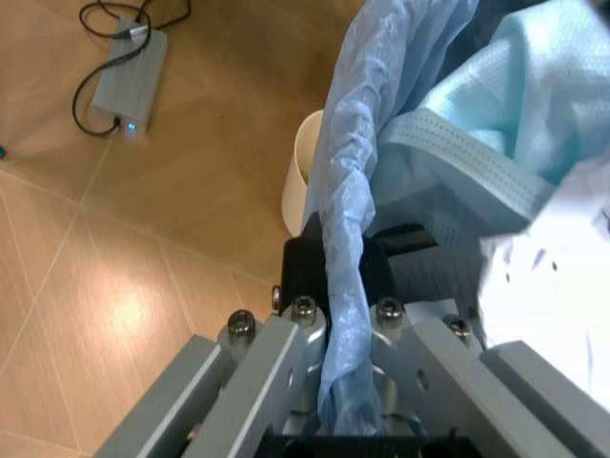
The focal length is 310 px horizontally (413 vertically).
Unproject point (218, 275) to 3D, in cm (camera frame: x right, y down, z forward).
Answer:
(-23.8, 9.0, 87.9)

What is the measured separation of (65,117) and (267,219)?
59.5 cm

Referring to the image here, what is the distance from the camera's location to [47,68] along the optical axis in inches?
34.41

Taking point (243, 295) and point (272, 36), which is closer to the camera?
point (243, 295)

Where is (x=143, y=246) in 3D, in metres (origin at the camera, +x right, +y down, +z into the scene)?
(-0.429, 0.028, 0.835)

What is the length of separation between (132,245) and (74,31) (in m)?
0.537

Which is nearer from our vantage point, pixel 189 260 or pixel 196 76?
pixel 189 260

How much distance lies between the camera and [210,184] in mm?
937

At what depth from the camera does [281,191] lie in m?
1.004

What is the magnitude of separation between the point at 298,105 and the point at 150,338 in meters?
0.732

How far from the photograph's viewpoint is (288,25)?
119.3 centimetres

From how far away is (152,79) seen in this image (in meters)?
0.919

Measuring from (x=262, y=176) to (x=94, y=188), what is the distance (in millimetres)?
463

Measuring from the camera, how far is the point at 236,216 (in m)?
0.938

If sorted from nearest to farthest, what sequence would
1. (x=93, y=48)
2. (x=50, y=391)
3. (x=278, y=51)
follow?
(x=50, y=391) → (x=93, y=48) → (x=278, y=51)

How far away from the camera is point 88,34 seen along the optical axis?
93.5cm

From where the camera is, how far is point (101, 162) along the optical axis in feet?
2.802

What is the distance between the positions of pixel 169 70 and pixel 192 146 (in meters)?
0.215

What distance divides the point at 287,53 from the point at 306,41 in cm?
10.0

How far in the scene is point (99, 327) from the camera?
2.484ft

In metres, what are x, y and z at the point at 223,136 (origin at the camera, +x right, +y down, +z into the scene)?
(-0.253, -0.227, 0.990)

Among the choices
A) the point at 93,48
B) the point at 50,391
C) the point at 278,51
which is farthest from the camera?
the point at 278,51

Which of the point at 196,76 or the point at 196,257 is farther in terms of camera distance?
the point at 196,76
